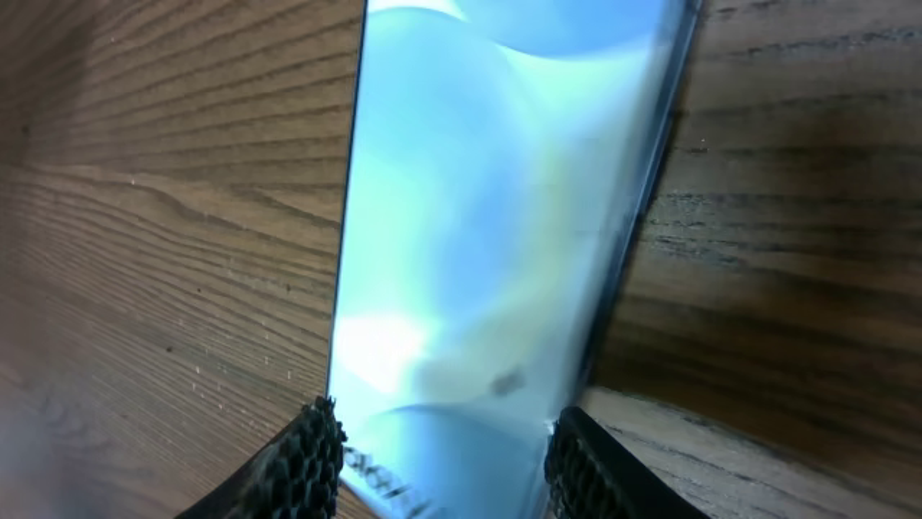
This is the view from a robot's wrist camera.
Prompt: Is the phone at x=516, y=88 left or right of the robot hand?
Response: right

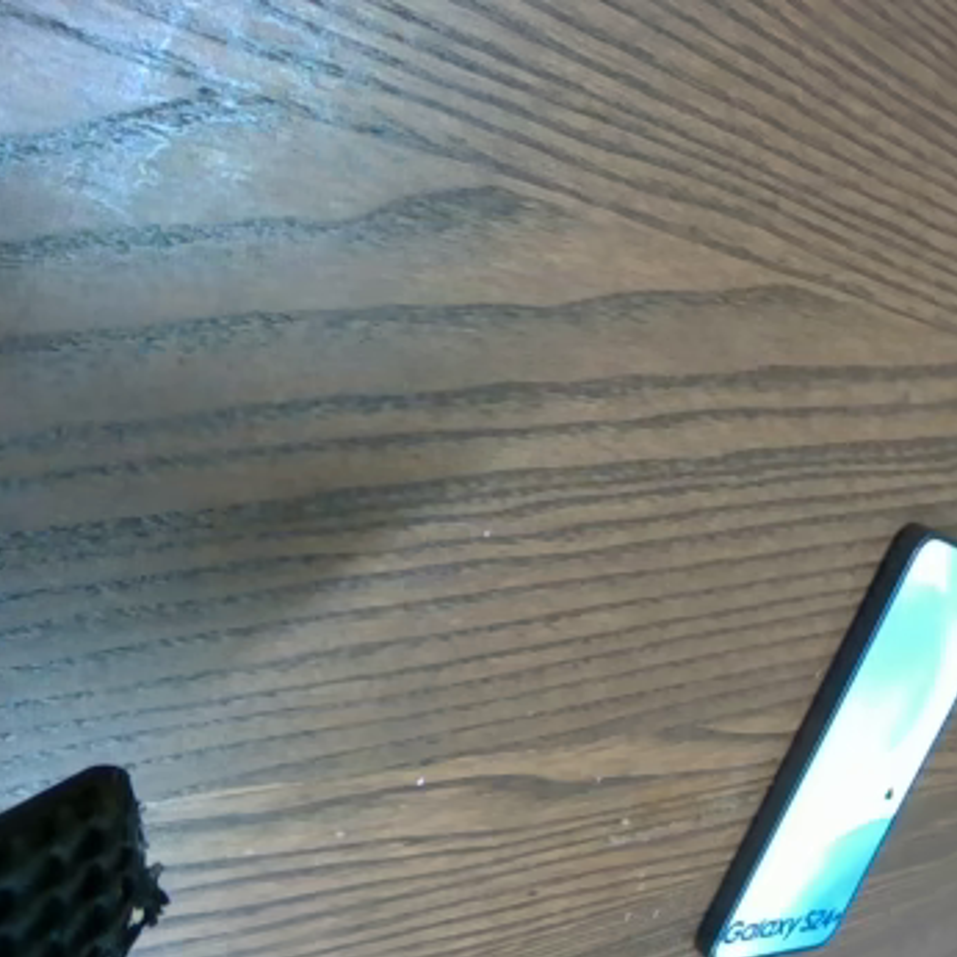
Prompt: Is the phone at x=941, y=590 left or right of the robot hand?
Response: right

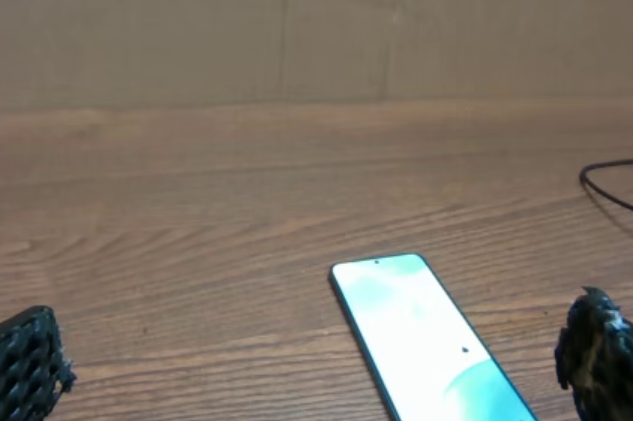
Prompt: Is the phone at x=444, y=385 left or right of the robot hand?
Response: right

